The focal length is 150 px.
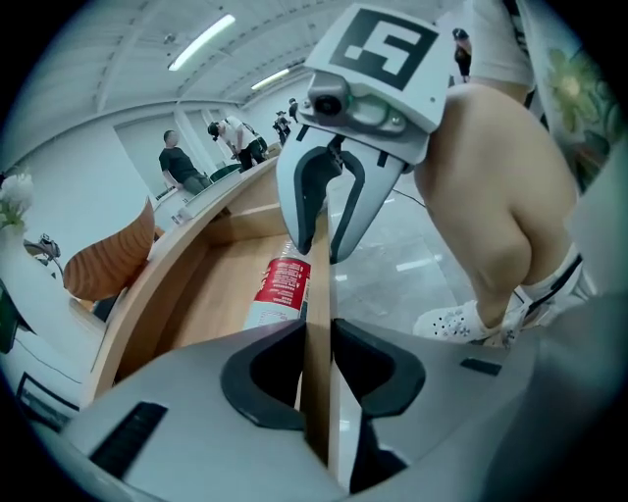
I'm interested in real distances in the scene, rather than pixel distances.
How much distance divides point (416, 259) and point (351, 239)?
530mm

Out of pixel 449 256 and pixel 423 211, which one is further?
pixel 423 211

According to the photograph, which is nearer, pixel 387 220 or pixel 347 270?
pixel 347 270

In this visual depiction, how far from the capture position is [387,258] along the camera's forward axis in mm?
561

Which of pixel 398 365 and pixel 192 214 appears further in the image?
pixel 192 214

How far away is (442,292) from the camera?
38.8 cm

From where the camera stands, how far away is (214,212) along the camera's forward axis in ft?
0.739

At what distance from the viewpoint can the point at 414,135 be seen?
78 mm

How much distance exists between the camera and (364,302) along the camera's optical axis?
1.548ft

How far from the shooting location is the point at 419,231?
0.592 meters

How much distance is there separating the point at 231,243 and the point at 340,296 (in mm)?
397

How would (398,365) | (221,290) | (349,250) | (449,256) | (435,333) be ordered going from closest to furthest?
1. (398,365)
2. (349,250)
3. (221,290)
4. (435,333)
5. (449,256)

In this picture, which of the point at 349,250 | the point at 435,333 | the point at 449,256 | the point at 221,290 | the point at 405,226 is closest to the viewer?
the point at 349,250

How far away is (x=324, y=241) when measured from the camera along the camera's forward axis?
0.131 m

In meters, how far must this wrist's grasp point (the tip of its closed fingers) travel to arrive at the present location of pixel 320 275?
0.034

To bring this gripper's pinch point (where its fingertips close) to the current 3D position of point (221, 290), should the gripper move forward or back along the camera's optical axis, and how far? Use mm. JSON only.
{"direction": "forward", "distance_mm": 100}

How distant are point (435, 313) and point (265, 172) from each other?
0.659 m

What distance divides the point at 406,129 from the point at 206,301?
0.318m

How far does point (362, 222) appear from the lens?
0.110m

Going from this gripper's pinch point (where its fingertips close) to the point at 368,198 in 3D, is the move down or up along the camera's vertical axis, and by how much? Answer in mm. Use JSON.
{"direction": "up", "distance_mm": 91}

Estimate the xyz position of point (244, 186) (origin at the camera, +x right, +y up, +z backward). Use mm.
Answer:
(-169, 145, -309)

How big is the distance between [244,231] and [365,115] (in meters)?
0.281

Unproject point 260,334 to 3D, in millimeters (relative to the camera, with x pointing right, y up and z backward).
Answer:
(-30, -45, -68)

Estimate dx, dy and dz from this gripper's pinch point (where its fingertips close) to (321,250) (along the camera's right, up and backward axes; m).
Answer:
(-0.005, 0.052, -0.015)

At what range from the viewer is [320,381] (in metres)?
0.074

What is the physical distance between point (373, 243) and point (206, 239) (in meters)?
0.616

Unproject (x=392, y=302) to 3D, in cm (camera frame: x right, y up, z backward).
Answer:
(24.5, -17.5, -43.5)
